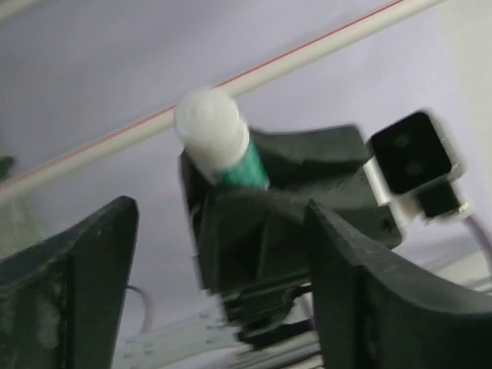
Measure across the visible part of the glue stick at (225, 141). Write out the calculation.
True size ≈ 1.8 cm
Endpoints: (191, 159), (248, 130)
Apparent size = √((248 - 191)² + (159 - 130)²) = 64 px
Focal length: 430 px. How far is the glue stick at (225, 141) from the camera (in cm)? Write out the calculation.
Distance = focal length × true size / apparent size = 430 × 1.8 / 64 = 12.1 cm
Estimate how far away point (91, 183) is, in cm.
87.1
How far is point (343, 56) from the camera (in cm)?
85.2
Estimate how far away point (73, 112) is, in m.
0.850
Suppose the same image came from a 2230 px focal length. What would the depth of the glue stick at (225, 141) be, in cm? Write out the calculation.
Distance = focal length × true size / apparent size = 2230 × 1.8 / 64 = 62.7 cm
